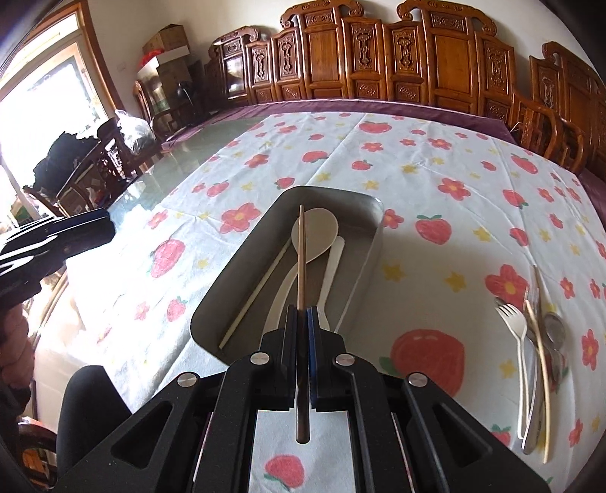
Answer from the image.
Can you tell how far point (x=196, y=244) is from the camera?
A) 33 centimeters B) 5 centimeters C) 10 centimeters D) 18 centimeters

A

Estimate the distance that separates point (x=459, y=142) and point (x=263, y=221).
A) 155 centimeters B) 47 centimeters C) 85 centimeters D) 283 centimeters

B

which one is more distant point (x=380, y=206) or point (x=459, y=142)
A) point (x=459, y=142) B) point (x=380, y=206)

A

